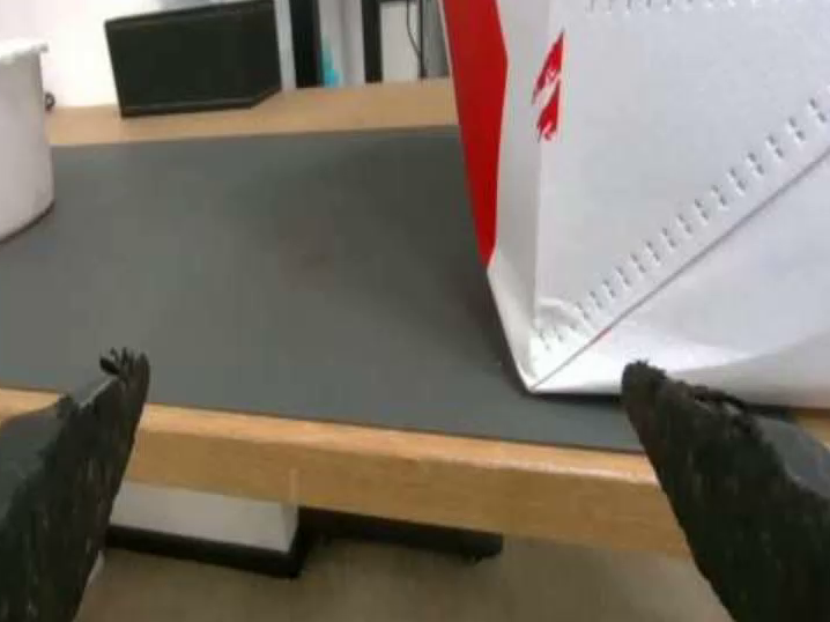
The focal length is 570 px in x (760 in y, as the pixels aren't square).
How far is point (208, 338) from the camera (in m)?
0.274
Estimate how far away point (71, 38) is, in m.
0.906
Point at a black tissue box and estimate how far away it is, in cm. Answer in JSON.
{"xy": [197, 58], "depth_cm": 73.6}
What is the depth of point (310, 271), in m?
0.319
